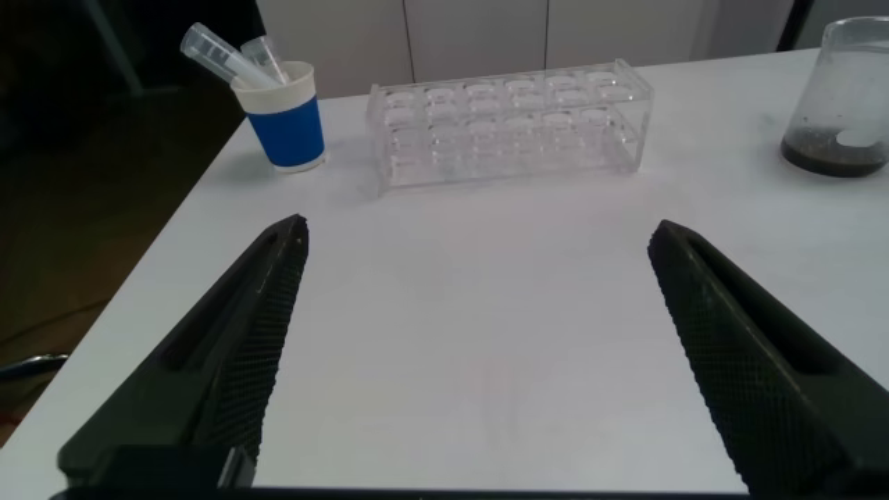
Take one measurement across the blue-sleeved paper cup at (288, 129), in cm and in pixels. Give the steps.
Physical span ≈ 8.6 cm
Opposite edges: (275, 87), (301, 169)
Span in the image = √((301 − 275)² + (169 − 87)²) = 86 px
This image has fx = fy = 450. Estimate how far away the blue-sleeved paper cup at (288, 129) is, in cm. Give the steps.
Distance = focal length × physical span ÷ span in the image = 450 × 8.6 ÷ 86 = 45.0 cm
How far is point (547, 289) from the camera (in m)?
0.308
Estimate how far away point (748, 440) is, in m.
0.078
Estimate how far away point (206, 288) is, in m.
0.340
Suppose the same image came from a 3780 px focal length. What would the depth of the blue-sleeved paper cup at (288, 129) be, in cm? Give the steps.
Distance = focal length × physical span ÷ span in the image = 3780 × 8.6 ÷ 86 = 378.0 cm
